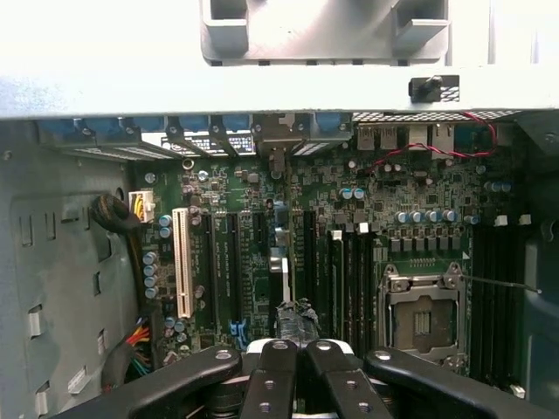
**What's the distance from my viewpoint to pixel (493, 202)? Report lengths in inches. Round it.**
11 inches

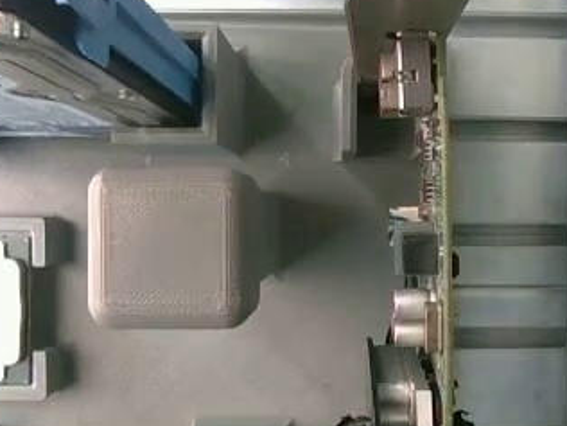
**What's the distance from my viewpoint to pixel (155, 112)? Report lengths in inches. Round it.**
8 inches

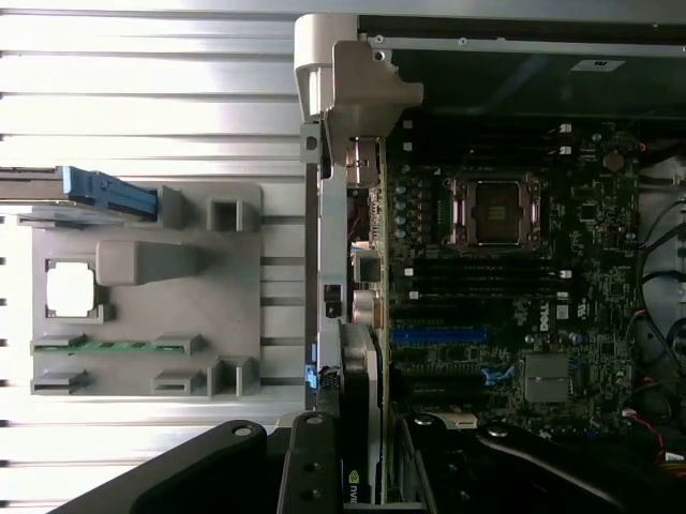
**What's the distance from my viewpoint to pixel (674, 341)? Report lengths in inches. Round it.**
17 inches

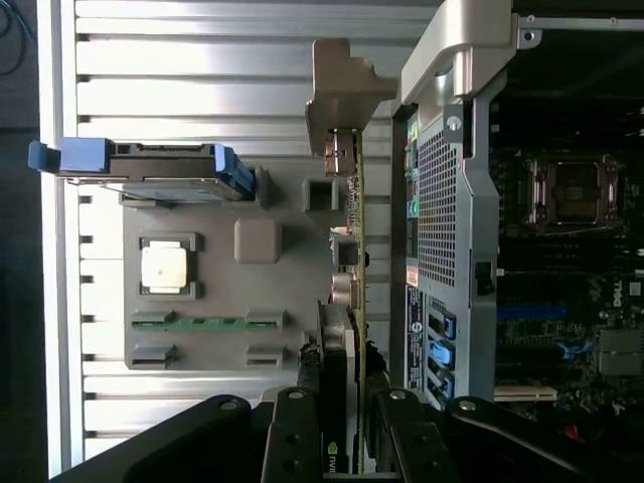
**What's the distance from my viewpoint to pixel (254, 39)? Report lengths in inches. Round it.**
15 inches

